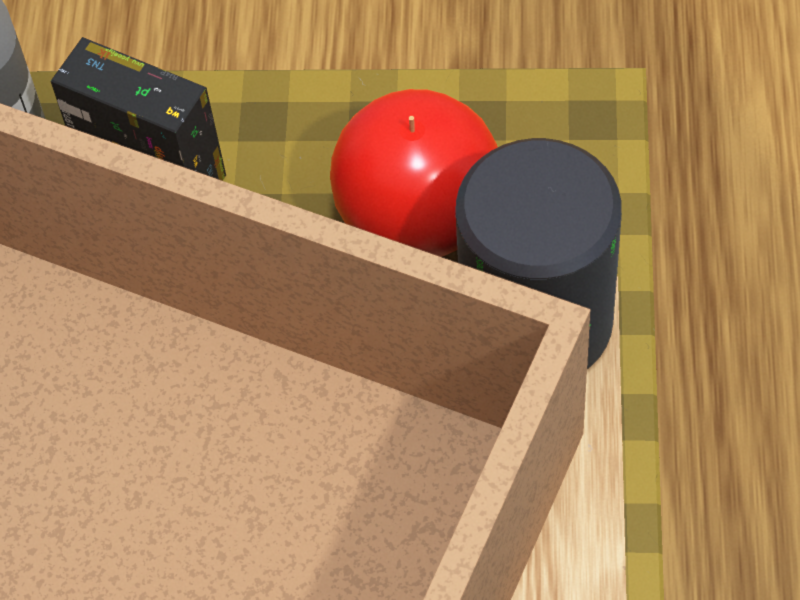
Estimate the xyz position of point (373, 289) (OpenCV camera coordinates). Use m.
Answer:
(-0.012, -0.005, 0.925)

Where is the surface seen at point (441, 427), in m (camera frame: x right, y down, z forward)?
(0.020, 0.061, 0.993)

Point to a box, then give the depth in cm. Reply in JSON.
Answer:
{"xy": [138, 107], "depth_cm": 100.2}

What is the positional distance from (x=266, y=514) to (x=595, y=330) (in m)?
0.176

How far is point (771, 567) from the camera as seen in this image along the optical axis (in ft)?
5.247

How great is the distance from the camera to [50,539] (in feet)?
3.196

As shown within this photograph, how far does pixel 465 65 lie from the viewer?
185.0 centimetres

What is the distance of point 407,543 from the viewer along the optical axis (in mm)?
964

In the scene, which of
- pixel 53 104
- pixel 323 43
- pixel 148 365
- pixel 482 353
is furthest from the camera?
pixel 323 43

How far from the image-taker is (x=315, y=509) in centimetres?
97.5

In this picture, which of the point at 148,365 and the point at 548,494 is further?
the point at 148,365

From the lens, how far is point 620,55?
184.6cm

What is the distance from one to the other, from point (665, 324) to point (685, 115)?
0.209 meters

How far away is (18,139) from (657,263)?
882mm

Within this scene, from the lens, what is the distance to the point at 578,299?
936 millimetres

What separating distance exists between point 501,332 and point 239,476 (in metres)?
0.159

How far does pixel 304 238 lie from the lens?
91.2cm

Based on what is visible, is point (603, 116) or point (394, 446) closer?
point (394, 446)
